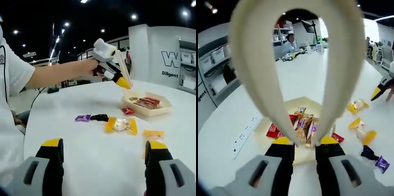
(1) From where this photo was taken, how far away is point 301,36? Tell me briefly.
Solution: The distance between the lens and point 301,36 is 3551 mm.
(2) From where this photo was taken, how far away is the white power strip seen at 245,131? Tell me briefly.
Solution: The distance between the lens and the white power strip seen at 245,131 is 252 mm.
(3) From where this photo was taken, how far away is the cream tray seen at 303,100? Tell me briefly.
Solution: The distance between the lens and the cream tray seen at 303,100 is 271 mm.
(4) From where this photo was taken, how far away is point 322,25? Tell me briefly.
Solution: The distance between the lens and point 322,25 is 3114 mm.
